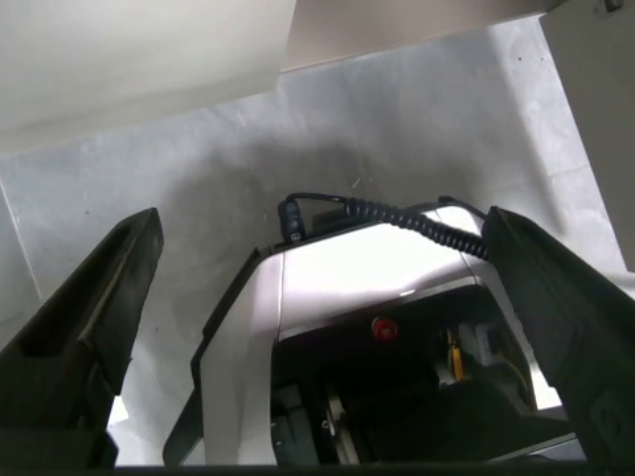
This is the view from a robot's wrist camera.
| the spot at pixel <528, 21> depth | 71.5 cm |
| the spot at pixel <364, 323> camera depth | 49.3 cm |
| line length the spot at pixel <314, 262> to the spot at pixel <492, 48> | 50.3 cm |
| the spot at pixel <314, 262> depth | 47.0 cm |
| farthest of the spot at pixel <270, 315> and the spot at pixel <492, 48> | The spot at pixel <492, 48> |
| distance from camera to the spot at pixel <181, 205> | 68.0 cm |
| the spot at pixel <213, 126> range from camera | 66.9 cm |
